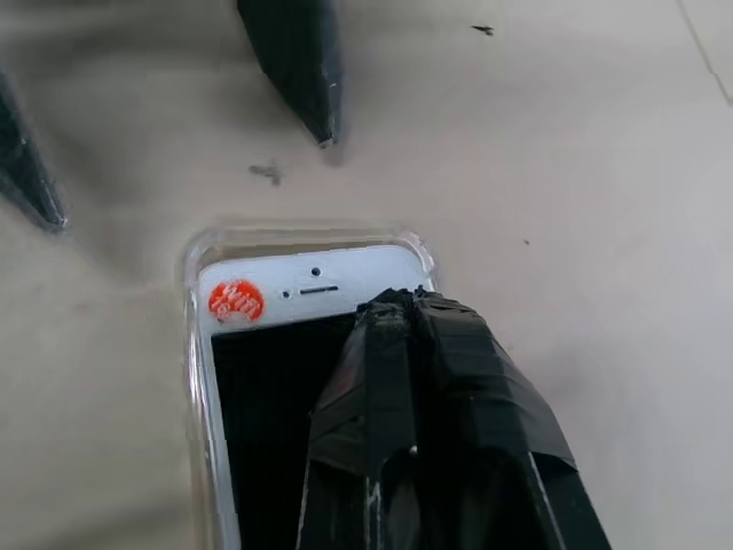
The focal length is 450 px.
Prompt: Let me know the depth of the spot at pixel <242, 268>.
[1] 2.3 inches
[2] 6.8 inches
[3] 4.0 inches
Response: [3]

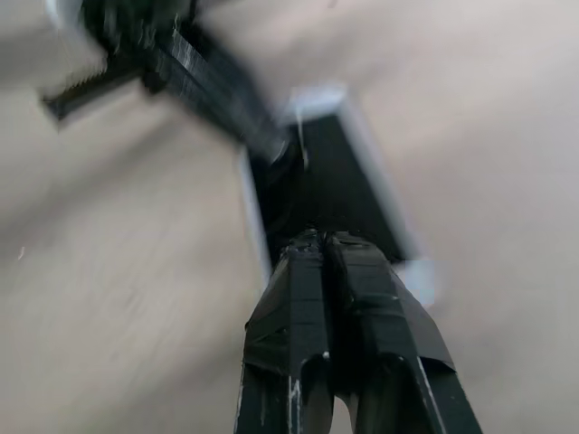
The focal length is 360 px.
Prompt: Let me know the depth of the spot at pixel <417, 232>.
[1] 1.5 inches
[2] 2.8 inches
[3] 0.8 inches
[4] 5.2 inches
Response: [4]

